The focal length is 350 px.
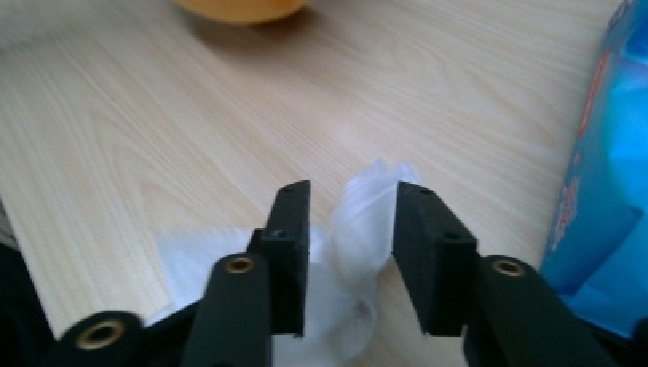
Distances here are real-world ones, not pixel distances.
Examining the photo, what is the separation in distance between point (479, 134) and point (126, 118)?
0.716 feet

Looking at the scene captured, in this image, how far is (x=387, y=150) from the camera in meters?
0.19

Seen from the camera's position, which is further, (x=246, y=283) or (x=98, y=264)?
(x=98, y=264)

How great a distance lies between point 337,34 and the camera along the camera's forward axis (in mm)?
249

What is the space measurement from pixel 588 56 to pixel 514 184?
109mm

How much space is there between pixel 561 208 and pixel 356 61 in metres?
0.15

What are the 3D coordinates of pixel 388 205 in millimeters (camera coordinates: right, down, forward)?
(31, 10, 166)

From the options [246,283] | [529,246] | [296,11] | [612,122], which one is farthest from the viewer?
[296,11]

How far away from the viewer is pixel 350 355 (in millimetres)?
119

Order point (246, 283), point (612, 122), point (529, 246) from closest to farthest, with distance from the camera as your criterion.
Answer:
point (246, 283) < point (612, 122) < point (529, 246)

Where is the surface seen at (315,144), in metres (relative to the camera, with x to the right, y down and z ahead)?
(-0.005, -0.022, 0.196)

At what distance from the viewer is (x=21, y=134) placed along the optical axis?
23.1 centimetres

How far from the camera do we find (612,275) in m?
0.10

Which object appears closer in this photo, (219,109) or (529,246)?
(529,246)

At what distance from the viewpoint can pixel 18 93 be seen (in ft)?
0.84

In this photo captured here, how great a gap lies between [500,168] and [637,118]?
0.205 feet

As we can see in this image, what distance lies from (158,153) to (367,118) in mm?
126

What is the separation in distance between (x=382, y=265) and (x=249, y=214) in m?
0.07

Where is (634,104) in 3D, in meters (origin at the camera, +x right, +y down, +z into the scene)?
(0.106, -0.027, 0.119)

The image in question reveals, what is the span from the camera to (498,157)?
6.99 inches

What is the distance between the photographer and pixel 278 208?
8.9 centimetres

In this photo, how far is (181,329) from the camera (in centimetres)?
6.2
